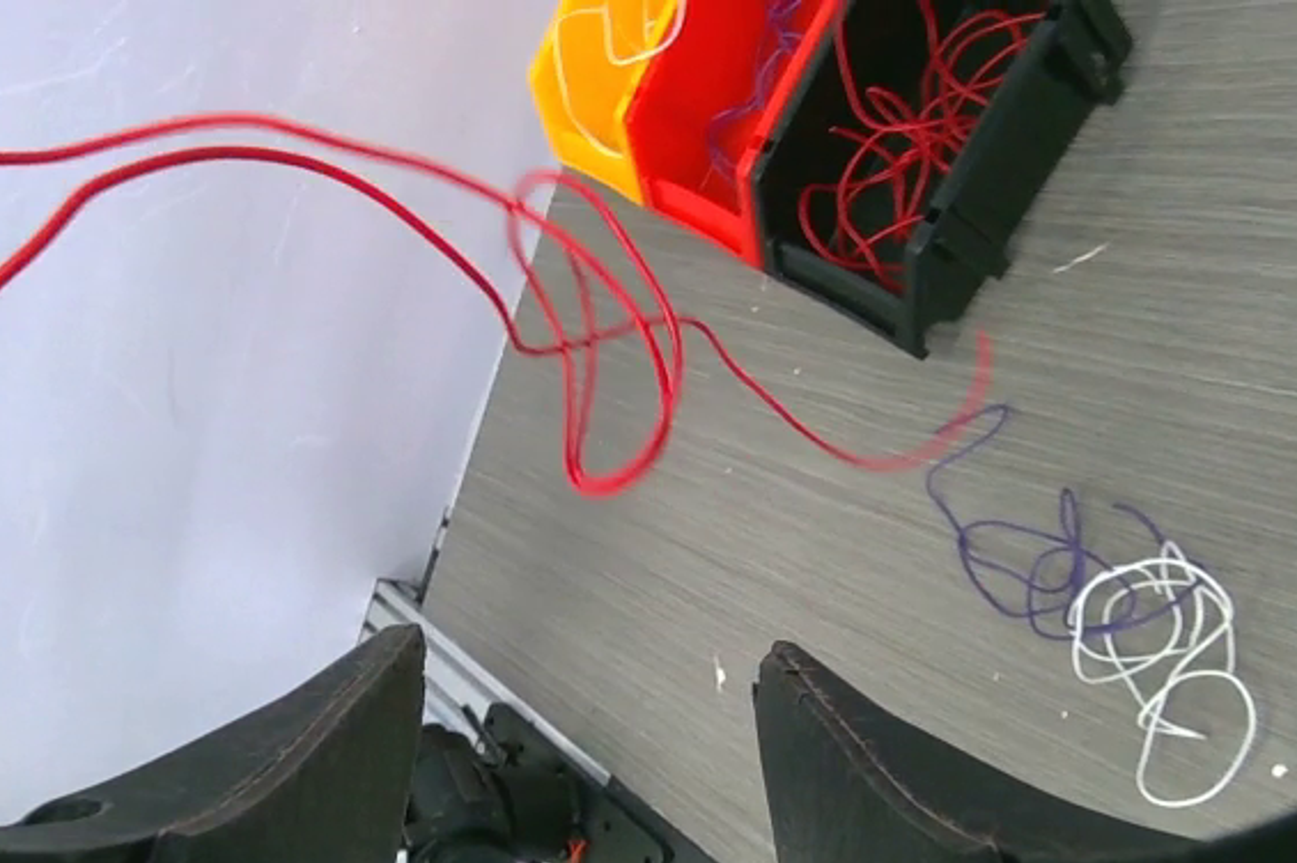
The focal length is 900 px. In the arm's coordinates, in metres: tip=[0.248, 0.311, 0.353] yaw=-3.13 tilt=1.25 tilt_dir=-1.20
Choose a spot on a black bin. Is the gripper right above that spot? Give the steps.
Black bin: pixel (1066, 70)
Spot straight below the gripper: (1169, 714)
Offset right in the image ≈ 0.006 m, ignoring height (the point only appears left of the landing spot because of the viewpoint)
Offset up in the image ≈ 0.276 m
Image right, in the arm's axes = (cos(yaw), sin(yaw)) = (cos(-3.13), sin(-3.13)) = (-1.000, -0.012)
Image up, in the arm's axes = (-sin(yaw), cos(yaw)) = (0.012, -1.000)
Move = offset right * image right + offset up * image up = 0.006 * (-1.000, -0.012) + 0.276 * (0.012, -1.000) = (-0.003, -0.276) m
Goal = tip + move = (0.248, 0.311) + (-0.003, -0.276) = (0.245, 0.035) m
Distance to move = sqrt((-0.003)^2 + (-0.276)^2) = 0.276 m
Lined up (within 0.02 m)? 0.276 >= 0.02, so no
